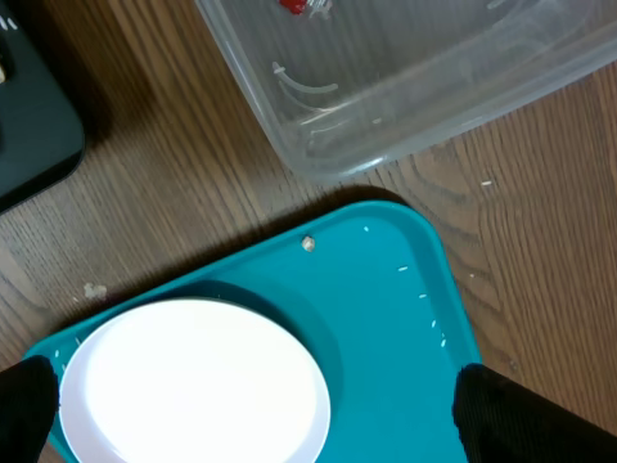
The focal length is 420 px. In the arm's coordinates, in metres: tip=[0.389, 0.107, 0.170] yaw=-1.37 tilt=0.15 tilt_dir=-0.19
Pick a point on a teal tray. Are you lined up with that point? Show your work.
Teal tray: pixel (360, 295)
Spot straight below the gripper: (241, 198)
Error right in the image: about 0.080 m
Error up in the image: about -0.066 m
Image right, in the arm's axes = (cos(yaw), sin(yaw)) = (cos(-1.37), sin(-1.37)) = (0.199, -0.980)
Image up, in the arm's axes = (-sin(yaw), cos(yaw)) = (0.980, 0.199)
Move = error right * image right + error up * image up = 0.080 * (0.199, -0.980) + (-0.066) * (0.980, 0.199) = (-0.049, -0.092) m
Target = tip + move = (0.389, 0.107) + (-0.049, -0.092) = (0.340, 0.015) m
Length of the move = sqrt((-0.049)^2 + (-0.092)^2) = 0.104 m
Lined up (within 0.02 m)? 0.104 >= 0.02, so no
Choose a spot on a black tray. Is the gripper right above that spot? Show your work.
Black tray: pixel (19, 116)
Spot straight below the gripper: (241, 198)
Error right in the image: about -0.129 m
Error up in the image: about 0.049 m
Image right, in the arm's axes = (cos(yaw), sin(yaw)) = (cos(-1.37), sin(-1.37)) = (0.199, -0.980)
Image up, in the arm's axes = (-sin(yaw), cos(yaw)) = (0.980, 0.199)
Move = error right * image right + error up * image up = -0.129 * (0.199, -0.980) + 0.049 * (0.980, 0.199) = (0.022, 0.136) m
Target = tip + move = (0.389, 0.107) + (0.022, 0.136) = (0.411, 0.243) m
Length of the move = sqrt(0.022^2 + 0.136^2) = 0.138 m
Lined up (within 0.02 m)? 0.138 >= 0.02, so no
